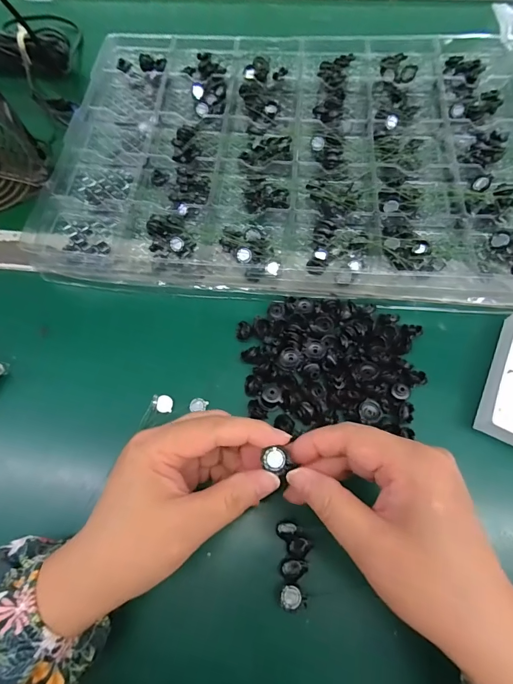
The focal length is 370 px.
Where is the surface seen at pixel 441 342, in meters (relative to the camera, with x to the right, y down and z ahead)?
(0.150, 0.000, 0.305)

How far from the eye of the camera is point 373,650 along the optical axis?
0.237 metres

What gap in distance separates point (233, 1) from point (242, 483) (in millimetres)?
629

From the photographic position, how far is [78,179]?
356 millimetres

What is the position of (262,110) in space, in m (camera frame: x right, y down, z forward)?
(0.006, -0.236, 0.382)

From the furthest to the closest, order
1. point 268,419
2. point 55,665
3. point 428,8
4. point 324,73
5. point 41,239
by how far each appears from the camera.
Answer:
point 428,8 → point 324,73 → point 41,239 → point 268,419 → point 55,665

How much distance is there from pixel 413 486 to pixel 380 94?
0.397 meters

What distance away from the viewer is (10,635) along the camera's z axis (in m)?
0.175

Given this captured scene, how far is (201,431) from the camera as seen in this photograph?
0.195 meters

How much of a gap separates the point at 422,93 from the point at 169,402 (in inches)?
15.54

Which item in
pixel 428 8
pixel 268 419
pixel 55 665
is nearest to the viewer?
pixel 55 665

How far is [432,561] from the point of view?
15.2 cm

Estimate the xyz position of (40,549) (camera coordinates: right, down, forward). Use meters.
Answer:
(-0.124, 0.119, 0.214)

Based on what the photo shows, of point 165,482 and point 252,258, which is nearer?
point 165,482

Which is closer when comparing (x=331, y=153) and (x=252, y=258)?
(x=252, y=258)

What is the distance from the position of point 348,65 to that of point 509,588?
47.0cm

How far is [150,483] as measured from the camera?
0.184 metres

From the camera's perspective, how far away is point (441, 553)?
15.3 cm

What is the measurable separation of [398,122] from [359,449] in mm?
344

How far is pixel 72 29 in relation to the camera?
488 millimetres

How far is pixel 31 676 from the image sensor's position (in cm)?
17.4

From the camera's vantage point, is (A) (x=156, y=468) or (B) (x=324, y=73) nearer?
(A) (x=156, y=468)

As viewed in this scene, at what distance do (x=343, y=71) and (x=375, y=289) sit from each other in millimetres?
258
